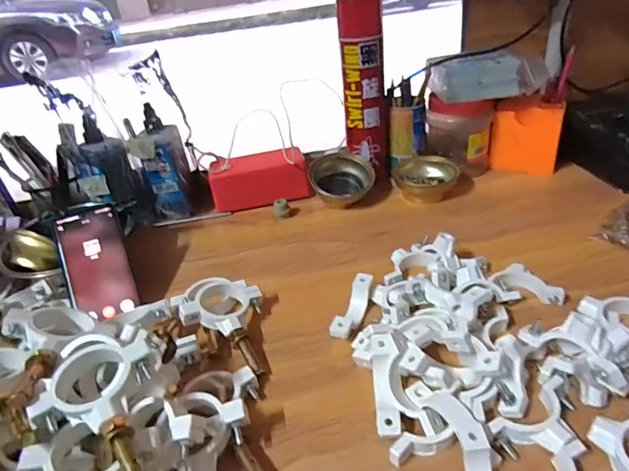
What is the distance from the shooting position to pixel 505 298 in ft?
1.54

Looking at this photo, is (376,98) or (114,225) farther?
(376,98)

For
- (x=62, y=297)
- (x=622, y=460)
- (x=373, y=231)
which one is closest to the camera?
(x=622, y=460)

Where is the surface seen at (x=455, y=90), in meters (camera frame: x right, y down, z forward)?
(0.200, -0.206, 0.642)

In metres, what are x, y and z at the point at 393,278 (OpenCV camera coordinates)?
(0.090, 0.049, 0.517)

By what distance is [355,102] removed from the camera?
2.192 feet

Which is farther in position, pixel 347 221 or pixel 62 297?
pixel 347 221

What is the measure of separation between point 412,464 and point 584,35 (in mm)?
745

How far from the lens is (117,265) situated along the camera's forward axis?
536 mm

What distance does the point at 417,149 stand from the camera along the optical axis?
0.72 m

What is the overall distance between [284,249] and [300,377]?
22.0cm

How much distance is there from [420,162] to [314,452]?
465 mm

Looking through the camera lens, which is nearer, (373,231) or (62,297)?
(62,297)

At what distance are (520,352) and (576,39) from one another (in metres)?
0.62

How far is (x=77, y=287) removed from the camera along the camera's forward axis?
1.707ft

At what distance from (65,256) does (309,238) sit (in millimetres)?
307

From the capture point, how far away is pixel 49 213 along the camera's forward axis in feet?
2.06

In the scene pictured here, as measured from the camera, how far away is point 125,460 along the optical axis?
295mm

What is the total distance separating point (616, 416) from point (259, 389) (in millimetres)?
300

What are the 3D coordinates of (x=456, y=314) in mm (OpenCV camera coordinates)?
(140, 78, 445)

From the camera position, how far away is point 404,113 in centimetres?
68.5

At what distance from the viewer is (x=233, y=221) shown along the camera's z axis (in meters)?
0.69

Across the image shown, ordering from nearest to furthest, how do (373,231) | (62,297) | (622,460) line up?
(622,460), (62,297), (373,231)
